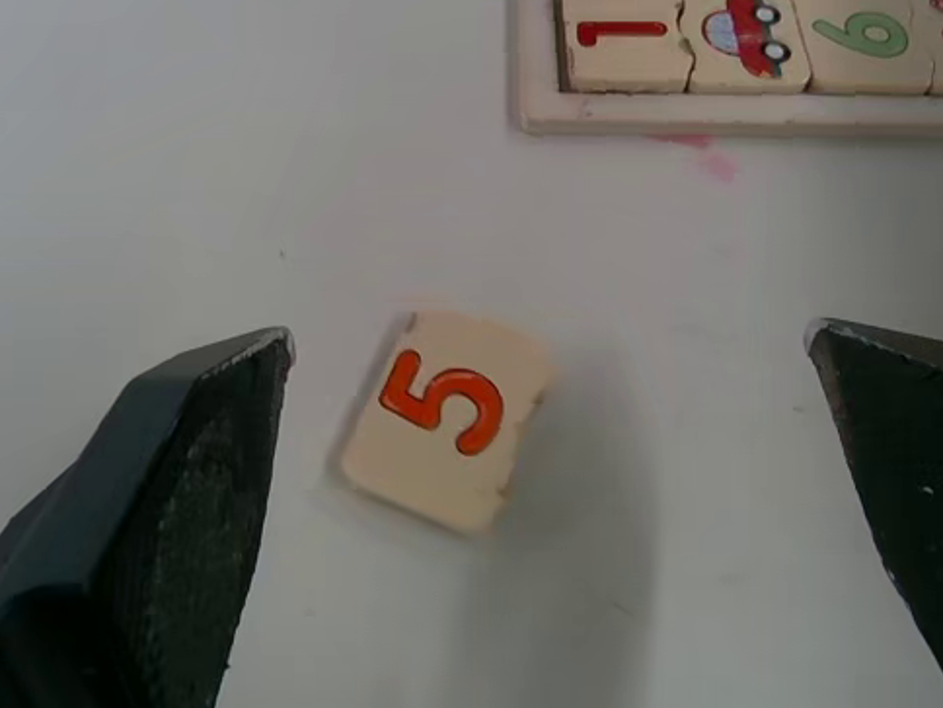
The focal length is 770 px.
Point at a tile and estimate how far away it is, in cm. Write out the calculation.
Location: (445, 418)
Endpoints: (407, 510), (489, 320)
Size in the image = √((489 − 407)² + (510 − 320)²) = 207 px
Physical size ≈ 3.6 cm
Distance from the camera = focal length × physical size / size in the image = 770 × 3.6 / 207 = 13.4 cm
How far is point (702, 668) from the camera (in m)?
0.11
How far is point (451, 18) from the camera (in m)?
0.19
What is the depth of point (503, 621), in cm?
11.8
